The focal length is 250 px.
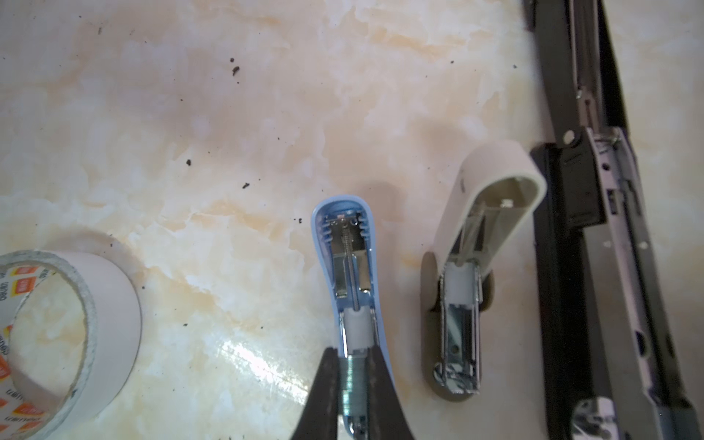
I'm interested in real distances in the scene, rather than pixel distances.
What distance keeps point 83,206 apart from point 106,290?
0.216ft

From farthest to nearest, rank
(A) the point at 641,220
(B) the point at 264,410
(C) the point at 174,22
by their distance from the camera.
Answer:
1. (C) the point at 174,22
2. (B) the point at 264,410
3. (A) the point at 641,220

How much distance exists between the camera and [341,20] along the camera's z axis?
17.0 cm

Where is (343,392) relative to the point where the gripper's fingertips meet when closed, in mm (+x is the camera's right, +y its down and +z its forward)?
(-2, 21, 15)

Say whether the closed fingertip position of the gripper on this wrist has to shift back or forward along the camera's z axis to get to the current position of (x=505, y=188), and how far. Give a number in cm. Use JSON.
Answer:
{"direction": "back", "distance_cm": 2.0}

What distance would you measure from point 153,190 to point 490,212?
188 mm

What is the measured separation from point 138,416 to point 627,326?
23.6 cm

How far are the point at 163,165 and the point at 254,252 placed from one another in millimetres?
84

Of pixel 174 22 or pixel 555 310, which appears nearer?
pixel 555 310

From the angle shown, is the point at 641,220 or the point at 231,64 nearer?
the point at 641,220

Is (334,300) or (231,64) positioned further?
(231,64)

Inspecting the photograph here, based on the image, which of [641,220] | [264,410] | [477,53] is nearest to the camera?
[641,220]

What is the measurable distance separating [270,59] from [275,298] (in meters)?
0.148

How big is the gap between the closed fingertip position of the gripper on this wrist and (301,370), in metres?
0.051

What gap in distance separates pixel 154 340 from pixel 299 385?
87mm

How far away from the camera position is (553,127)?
133 millimetres

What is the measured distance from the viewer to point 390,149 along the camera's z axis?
0.495 feet

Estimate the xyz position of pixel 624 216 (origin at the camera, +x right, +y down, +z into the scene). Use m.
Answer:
(0.121, -0.001, 0.108)

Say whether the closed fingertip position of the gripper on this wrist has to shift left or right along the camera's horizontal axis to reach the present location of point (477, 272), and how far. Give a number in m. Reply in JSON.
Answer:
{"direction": "right", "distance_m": 0.059}

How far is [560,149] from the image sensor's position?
12.9cm

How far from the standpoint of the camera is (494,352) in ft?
0.417

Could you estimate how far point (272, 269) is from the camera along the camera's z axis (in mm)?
143

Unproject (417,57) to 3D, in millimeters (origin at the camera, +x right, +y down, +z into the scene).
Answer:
(44, -100, 161)

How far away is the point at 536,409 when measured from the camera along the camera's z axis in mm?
121

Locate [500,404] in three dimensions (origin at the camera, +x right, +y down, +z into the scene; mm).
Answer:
(75, 86, 123)

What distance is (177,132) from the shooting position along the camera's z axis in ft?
0.535

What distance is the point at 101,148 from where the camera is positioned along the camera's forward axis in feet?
0.541
